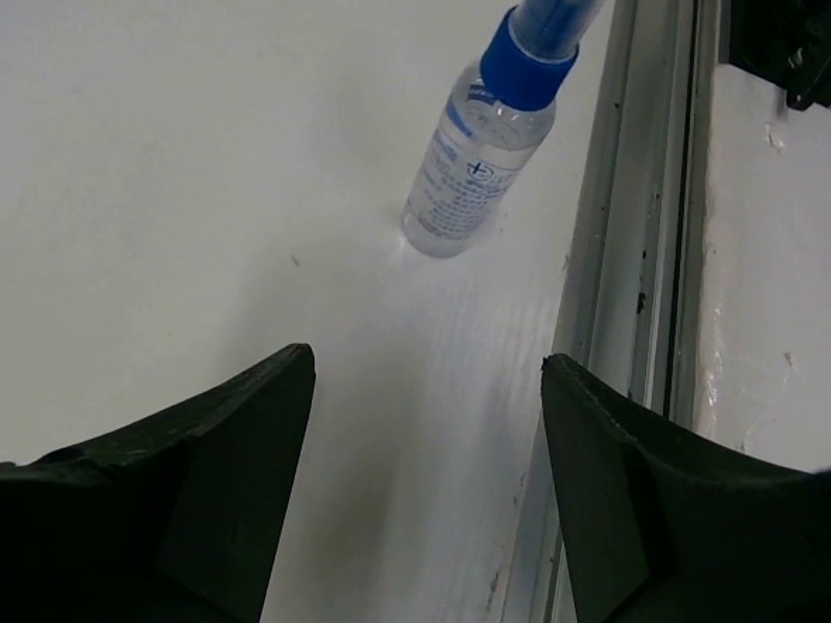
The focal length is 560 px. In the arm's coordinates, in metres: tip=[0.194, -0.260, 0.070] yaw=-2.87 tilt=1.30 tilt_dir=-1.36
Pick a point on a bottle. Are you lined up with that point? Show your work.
Bottle: at (495, 120)
Spot straight below the gripper: (390, 411)
Error right in the picture ~ 0.013 m
Error up in the picture ~ 0.065 m
Picture right, in the arm's axes = (cos(yaw), sin(yaw)) = (cos(-2.87), sin(-2.87)) = (-0.963, -0.268)
Picture up, in the arm's axes = (-sin(yaw), cos(yaw)) = (0.268, -0.963)
Move = error right * picture right + error up * picture up = 0.013 * (-0.963, -0.268) + 0.065 * (0.268, -0.963) = (0.005, -0.066) m
Goal = tip + move = (0.194, -0.260) + (0.005, -0.066) = (0.199, -0.326) m
Distance to move = sqrt(0.005**2 + (-0.066)**2) = 0.066 m
Lined up (within 0.02 m)? 0.066 >= 0.02, so no
